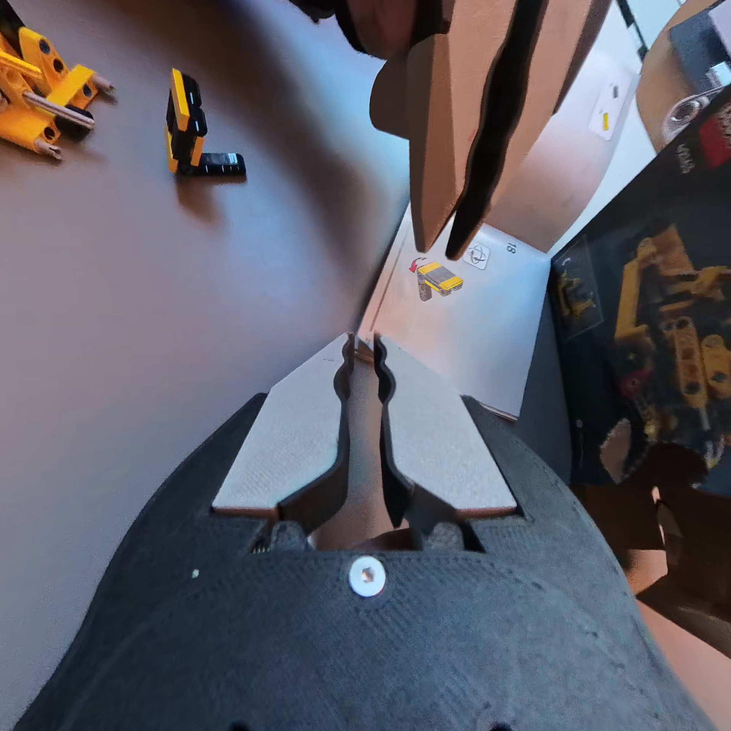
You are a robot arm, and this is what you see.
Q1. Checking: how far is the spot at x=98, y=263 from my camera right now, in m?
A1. ~0.142 meters

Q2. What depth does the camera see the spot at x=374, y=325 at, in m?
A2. ~0.164 meters

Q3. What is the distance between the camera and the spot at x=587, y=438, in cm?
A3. ~16.3 centimeters

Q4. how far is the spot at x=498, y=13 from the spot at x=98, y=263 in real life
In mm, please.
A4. ~182 millimeters

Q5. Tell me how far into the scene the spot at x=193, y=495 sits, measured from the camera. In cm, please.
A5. ~6.6 centimeters

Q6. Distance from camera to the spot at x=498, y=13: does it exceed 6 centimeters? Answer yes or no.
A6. yes

